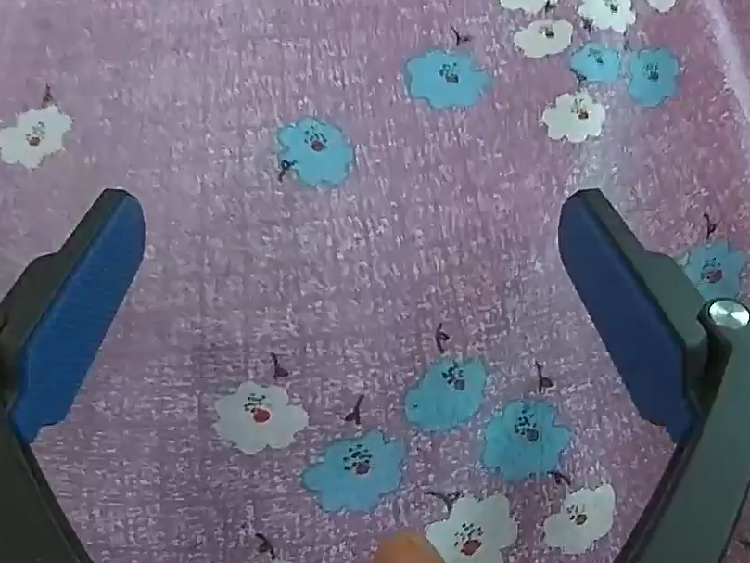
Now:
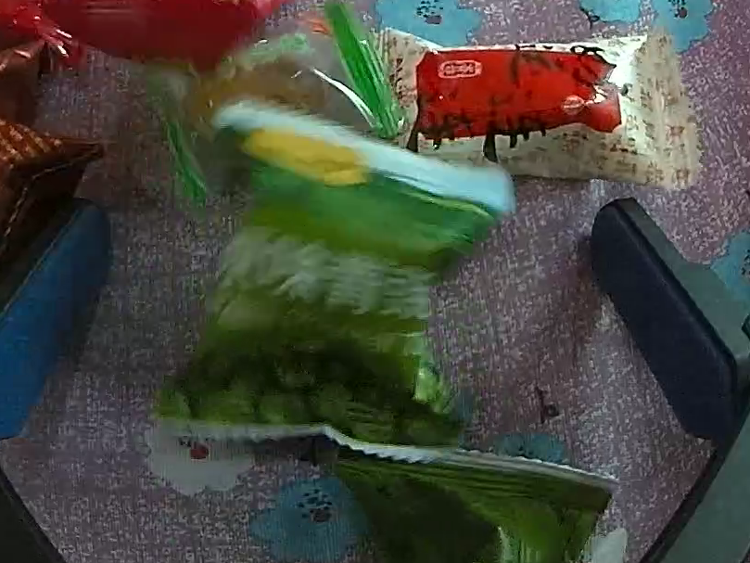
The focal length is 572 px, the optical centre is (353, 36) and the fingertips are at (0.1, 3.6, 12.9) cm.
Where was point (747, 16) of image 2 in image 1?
[709, 77]
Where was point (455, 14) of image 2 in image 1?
[469, 75]
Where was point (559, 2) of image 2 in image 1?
[553, 65]
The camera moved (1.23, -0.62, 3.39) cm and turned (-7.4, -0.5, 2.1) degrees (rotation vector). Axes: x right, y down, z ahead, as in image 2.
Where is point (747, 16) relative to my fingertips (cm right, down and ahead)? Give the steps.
Match in image 1: (709, 77)
Lens distortion: too large to triangulate
Estimated depth: about 12.9 cm
Right of the camera: about 10.8 cm
Down from the camera: about -0.5 cm
Offset = (right, down, depth) - fingertips = (10.8, -0.5, 12.9) - (0.1, 3.6, 12.9) = (10.7, -4.1, 0.0) cm
Is that point where the fingertips would close? no
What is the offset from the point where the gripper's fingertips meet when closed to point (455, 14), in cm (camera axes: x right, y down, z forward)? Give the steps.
Match in image 1: (469, 75)
Lens distortion: too large to triangulate
Estimated depth: about 14.3 cm
Right of the camera = (x - centre x) * depth / focal length = (455 - 353) * 14.3 / 572 = 2.6 cm
Down from the camera = (y - centre y) * depth / focal length = (14 - 36) * 14.3 / 572 = -0.6 cm
Offset = (right, down, depth) - fingertips = (2.6, -0.6, 14.3) - (0.1, 3.6, 12.9) = (2.5, -4.2, 1.4) cm
Is that point where the fingertips would close? no
